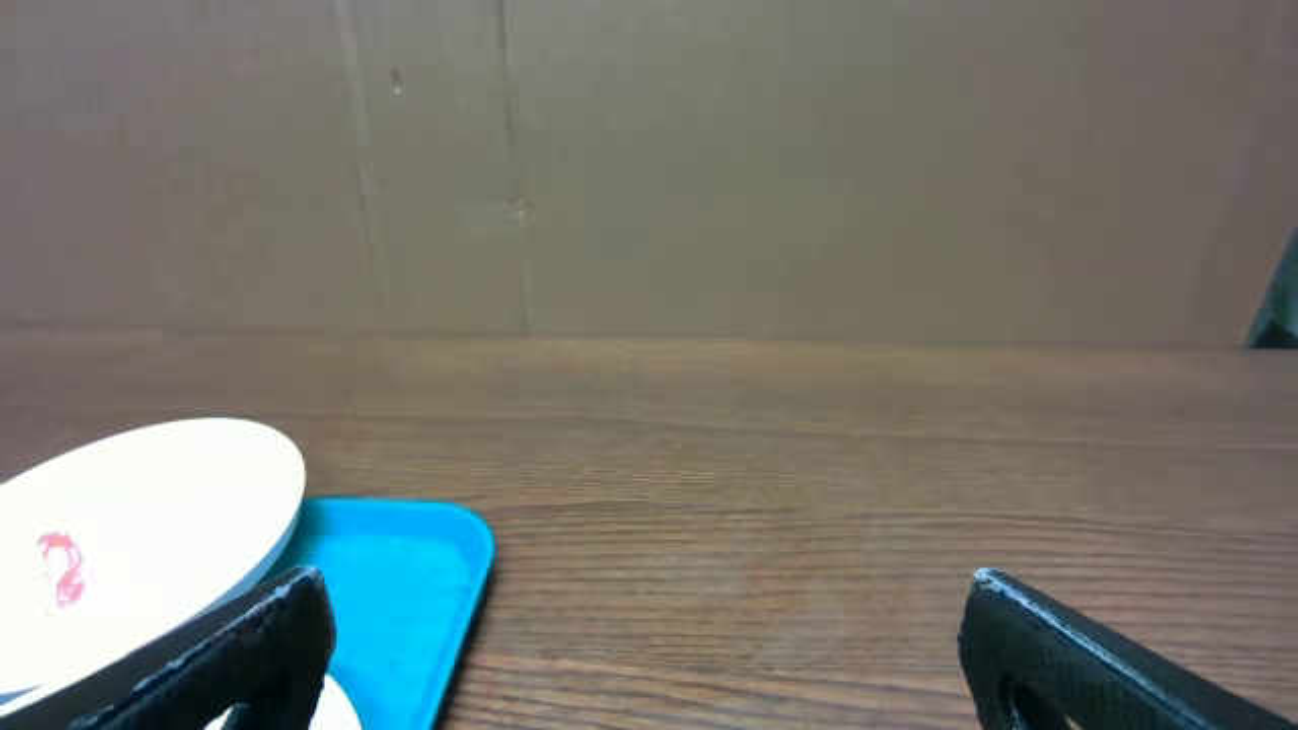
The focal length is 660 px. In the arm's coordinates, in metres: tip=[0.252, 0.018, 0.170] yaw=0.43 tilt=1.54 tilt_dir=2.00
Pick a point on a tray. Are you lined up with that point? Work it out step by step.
Tray: pixel (416, 578)
Spot straight below the gripper: below the image
Offset right in the image ~ -0.125 m
Offset up in the image ~ 0.191 m
Image right, in the arm's axes = (cos(yaw), sin(yaw)) = (cos(0.43), sin(0.43)) = (0.909, 0.417)
Image up, in the arm's axes = (-sin(yaw), cos(yaw)) = (-0.417, 0.909)
Move = offset right * image right + offset up * image up = -0.125 * (0.909, 0.417) + 0.191 * (-0.417, 0.909) = (-0.193, 0.121) m
Goal = tip + move = (0.252, 0.018) + (-0.193, 0.121) = (0.059, 0.139) m
Distance to move = sqrt((-0.193)**2 + 0.121**2) = 0.228 m
Lined up (within 0.02 m)? 0.228 >= 0.02, so no
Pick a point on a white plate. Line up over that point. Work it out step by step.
White plate: pixel (142, 505)
Spot straight below the gripper: below the image
Offset right in the image ~ -0.303 m
Offset up in the image ~ 0.239 m
Image right, in the arm's axes = (cos(yaw), sin(yaw)) = (cos(0.43), sin(0.43)) = (0.909, 0.417)
Image up, in the arm's axes = (-sin(yaw), cos(yaw)) = (-0.417, 0.909)
Move = offset right * image right + offset up * image up = -0.303 * (0.909, 0.417) + 0.239 * (-0.417, 0.909) = (-0.375, 0.091) m
Goal = tip + move = (0.252, 0.018) + (-0.375, 0.091) = (-0.123, 0.109) m
Distance to move = sqrt((-0.375)**2 + 0.091**2) = 0.386 m
Lined up before moving (within 0.02 m)? 0.386 >= 0.02, so no
